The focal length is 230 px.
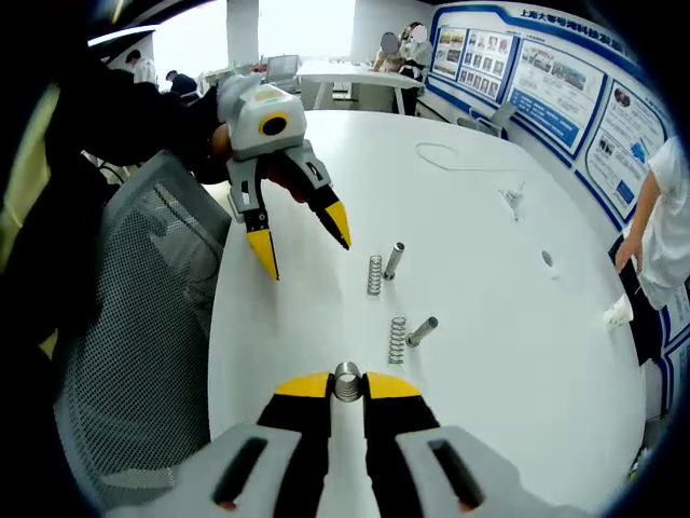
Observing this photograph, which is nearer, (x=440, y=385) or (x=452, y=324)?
(x=440, y=385)

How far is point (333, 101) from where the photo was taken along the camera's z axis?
308.3cm

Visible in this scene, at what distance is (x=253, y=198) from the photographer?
19.5cm

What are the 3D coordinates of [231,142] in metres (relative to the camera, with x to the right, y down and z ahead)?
(-0.110, -0.114, 0.168)

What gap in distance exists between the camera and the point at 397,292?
27.8 cm

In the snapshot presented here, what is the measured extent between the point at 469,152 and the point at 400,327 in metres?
0.621

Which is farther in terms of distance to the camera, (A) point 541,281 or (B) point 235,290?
(A) point 541,281

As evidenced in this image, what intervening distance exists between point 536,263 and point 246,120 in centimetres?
50.2

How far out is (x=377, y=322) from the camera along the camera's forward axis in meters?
0.254

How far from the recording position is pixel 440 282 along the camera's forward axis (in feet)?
0.959

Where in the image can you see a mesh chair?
[140,324]

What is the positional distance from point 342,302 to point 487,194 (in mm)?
430

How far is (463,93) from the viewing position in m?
2.353

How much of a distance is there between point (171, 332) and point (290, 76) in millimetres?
3356

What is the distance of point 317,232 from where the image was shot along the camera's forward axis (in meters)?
0.326

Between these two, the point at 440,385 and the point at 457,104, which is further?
the point at 457,104

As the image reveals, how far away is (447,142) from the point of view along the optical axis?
59.1 centimetres

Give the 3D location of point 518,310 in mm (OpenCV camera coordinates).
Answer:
(258, 67, 273)
